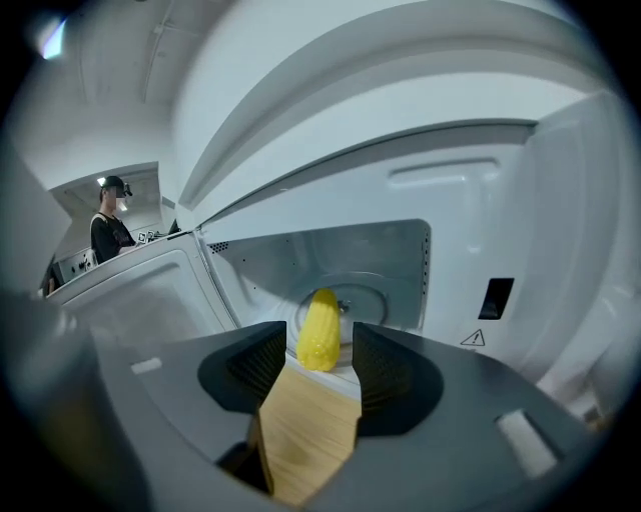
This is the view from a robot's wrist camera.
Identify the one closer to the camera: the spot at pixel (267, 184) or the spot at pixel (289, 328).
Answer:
the spot at pixel (267, 184)
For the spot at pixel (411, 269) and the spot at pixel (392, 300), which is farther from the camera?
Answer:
the spot at pixel (411, 269)
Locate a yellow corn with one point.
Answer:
(321, 331)
